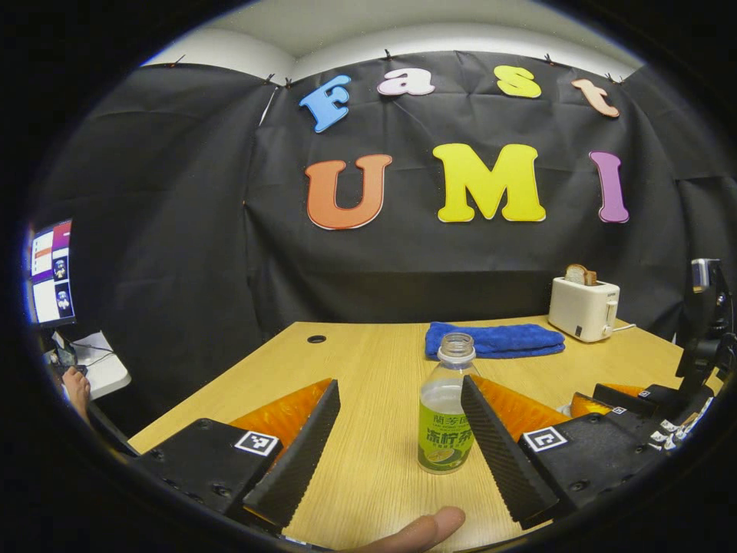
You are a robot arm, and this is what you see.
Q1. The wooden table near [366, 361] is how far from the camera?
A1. 18 inches

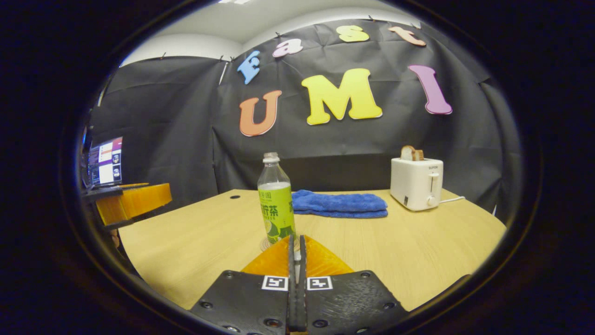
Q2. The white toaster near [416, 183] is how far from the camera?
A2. 12 inches

